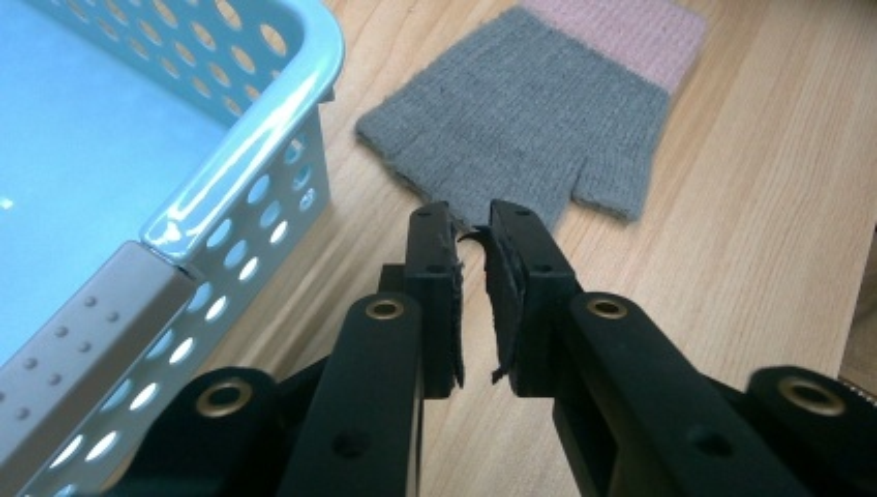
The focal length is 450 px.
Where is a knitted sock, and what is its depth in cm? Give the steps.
Position in the image: (524, 110)
Endpoints: (437, 60), (635, 214)
Size in pixels = sqrt((635 - 437)^2 + (214 - 60)^2) = 251 px
Physical size ≈ 10.6 cm
Distance = focal length * physical size / size in pixels = 450 * 10.6 / 251 = 19.0 cm
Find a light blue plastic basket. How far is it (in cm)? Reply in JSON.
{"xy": [162, 94], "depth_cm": 18.3}
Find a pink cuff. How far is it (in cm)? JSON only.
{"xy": [644, 32], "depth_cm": 20.4}
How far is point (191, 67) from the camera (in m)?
0.154
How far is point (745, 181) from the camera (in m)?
0.201
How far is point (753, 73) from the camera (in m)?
0.226
